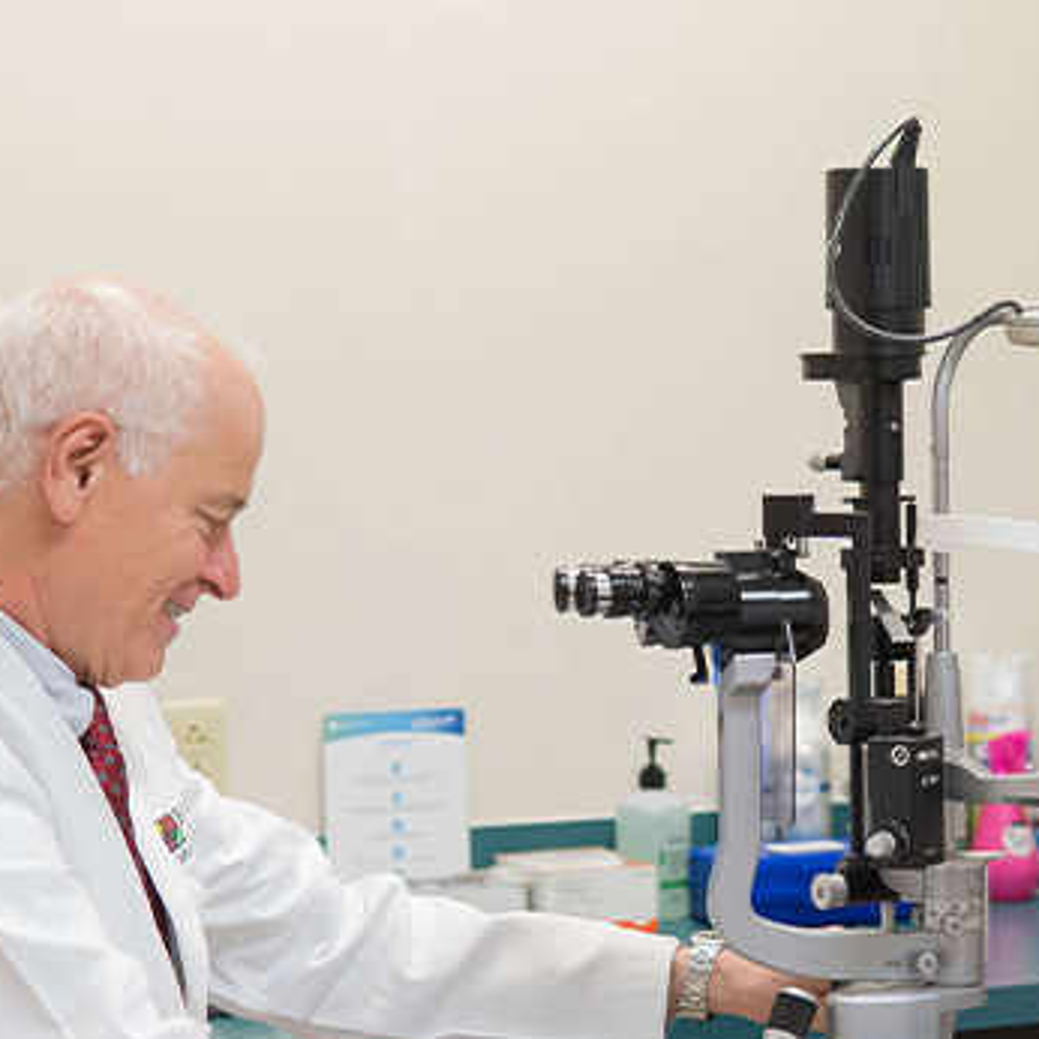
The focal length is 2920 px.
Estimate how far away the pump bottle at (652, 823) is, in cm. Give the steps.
Edges: (659, 736), (659, 927)
Actual size ≈ 23.3 cm
Size in the image = 927 - 736 = 191 px
Distance from the camera = focal length * actual size / size in the image = 2920 * 23.3 / 191 = 356.2 cm
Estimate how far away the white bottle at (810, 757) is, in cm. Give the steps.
Edges: (812, 677), (812, 837)
Actual size ≈ 20.0 cm
Size in the image = 837 - 677 = 160 px
Distance from the camera = focal length * actual size / size in the image = 2920 * 20.0 / 160 = 365.0 cm
